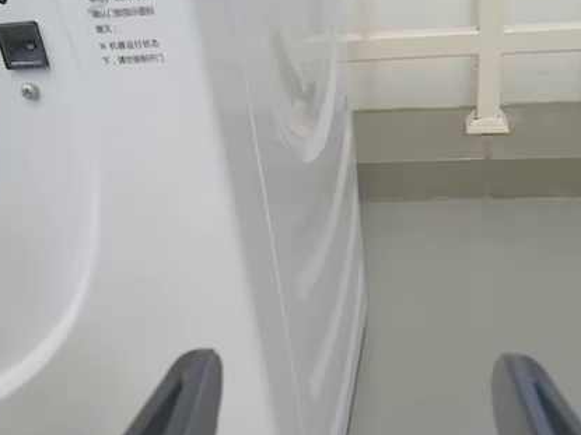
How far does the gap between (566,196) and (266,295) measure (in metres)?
0.80

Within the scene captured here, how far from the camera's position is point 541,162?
1.03 m

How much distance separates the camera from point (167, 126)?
0.33 meters

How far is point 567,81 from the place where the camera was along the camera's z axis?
116.1cm

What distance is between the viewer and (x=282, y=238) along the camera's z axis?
1.406 ft

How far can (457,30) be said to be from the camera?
1063 mm

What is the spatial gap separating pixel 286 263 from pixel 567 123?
85.0cm

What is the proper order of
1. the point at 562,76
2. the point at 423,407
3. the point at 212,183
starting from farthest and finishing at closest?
the point at 562,76, the point at 423,407, the point at 212,183

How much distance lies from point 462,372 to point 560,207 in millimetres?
411

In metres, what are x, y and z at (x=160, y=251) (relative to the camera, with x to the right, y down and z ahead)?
(-0.067, 0.019, 0.368)

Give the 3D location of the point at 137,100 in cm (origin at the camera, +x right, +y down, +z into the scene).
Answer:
(-6.9, -5.4, 32.8)

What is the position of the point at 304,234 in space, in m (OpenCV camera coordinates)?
(0.012, 0.013, 0.492)

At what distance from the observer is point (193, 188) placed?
346mm

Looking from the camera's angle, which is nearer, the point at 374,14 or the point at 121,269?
the point at 121,269

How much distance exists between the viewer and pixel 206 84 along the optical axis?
320 mm

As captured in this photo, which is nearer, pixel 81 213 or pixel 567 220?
pixel 81 213

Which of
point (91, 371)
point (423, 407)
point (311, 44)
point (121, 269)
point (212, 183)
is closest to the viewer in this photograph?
point (212, 183)

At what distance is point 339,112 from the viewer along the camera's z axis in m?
0.63

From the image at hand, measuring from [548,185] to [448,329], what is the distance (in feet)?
1.20

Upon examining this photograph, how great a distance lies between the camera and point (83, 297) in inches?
15.52

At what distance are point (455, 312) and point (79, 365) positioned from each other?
0.55 metres

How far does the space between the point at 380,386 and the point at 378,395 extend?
1.4cm

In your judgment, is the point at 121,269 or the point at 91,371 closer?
the point at 121,269
